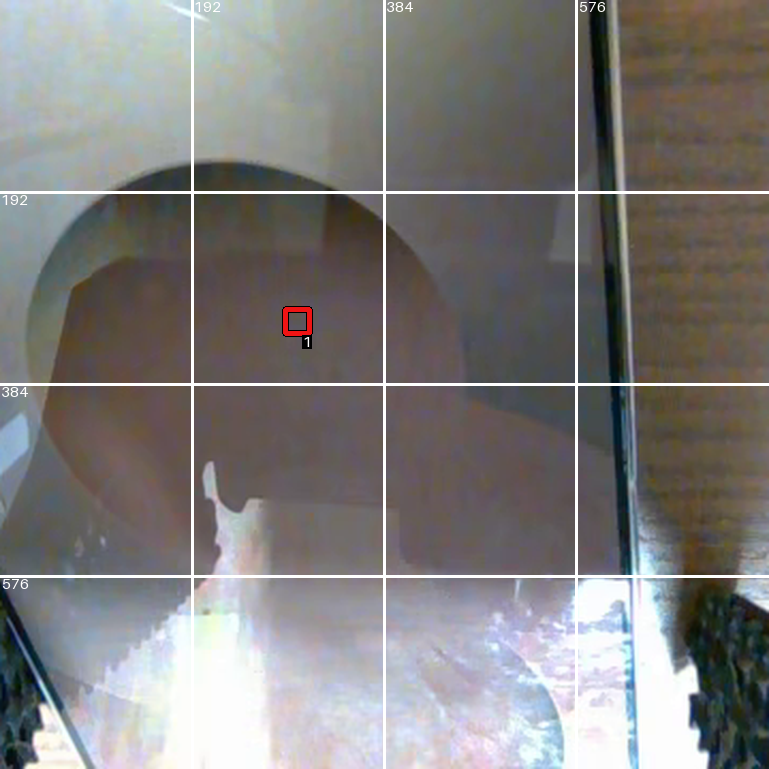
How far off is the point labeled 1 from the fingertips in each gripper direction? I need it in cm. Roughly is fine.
left 1 cm, up 5 cm, back 0 cm

